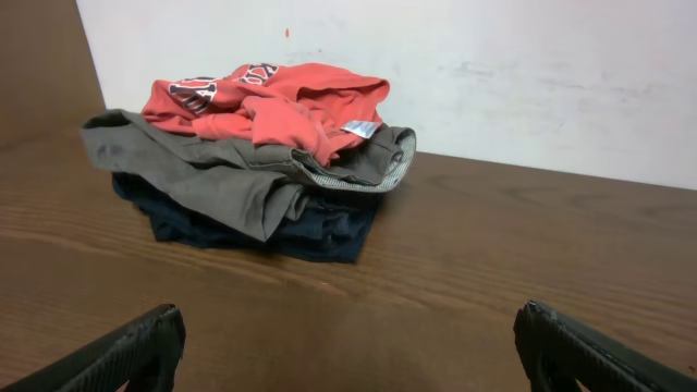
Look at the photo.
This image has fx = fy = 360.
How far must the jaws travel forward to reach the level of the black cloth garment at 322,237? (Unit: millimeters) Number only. 204
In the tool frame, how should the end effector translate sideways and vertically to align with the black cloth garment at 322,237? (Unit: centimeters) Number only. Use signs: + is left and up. +2.6, -10.5
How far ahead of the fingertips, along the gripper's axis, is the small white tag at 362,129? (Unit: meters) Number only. 0.301
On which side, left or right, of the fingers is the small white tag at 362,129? right
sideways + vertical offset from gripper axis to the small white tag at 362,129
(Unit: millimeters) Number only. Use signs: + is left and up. -11, -30
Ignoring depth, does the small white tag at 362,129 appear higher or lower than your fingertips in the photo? higher
